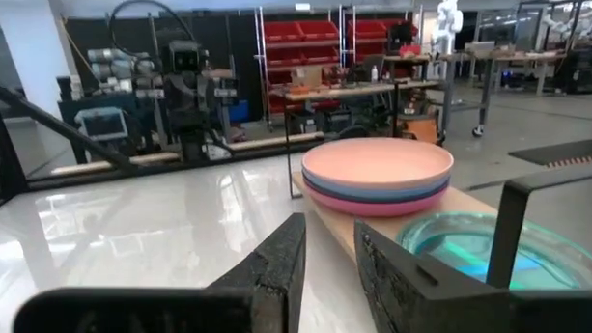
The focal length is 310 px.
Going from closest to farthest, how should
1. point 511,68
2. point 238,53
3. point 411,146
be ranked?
point 411,146 < point 238,53 < point 511,68

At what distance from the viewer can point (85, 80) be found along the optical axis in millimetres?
2479

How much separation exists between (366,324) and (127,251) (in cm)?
32.0

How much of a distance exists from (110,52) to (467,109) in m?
3.49

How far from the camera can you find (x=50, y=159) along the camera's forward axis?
3233mm

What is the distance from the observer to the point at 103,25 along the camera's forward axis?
3.69m

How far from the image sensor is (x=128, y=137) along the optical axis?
8.172 feet

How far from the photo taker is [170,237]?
43.8 cm

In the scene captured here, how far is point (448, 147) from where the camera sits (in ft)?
10.83

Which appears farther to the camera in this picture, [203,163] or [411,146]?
[203,163]

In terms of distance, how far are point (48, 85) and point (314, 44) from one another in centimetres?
358.3

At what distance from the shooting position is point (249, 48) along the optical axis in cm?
400.7

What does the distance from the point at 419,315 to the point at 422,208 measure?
33.9cm

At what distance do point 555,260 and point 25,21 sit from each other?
5455 mm

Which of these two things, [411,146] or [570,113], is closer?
[411,146]

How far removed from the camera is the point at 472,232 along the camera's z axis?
327mm

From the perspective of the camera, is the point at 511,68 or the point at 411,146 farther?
the point at 511,68

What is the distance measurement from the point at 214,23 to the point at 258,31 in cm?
54.7

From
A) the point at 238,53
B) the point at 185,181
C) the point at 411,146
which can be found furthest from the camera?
the point at 238,53

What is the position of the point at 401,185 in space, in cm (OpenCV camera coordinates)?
(11.4, 2.1, 33.7)

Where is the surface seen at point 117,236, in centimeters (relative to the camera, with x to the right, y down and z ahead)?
(-26.1, 10.3, 44.9)

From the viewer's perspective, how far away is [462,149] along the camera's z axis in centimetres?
323.7

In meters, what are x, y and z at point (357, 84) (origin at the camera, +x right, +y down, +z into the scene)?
(0.668, -0.888, 3.382)
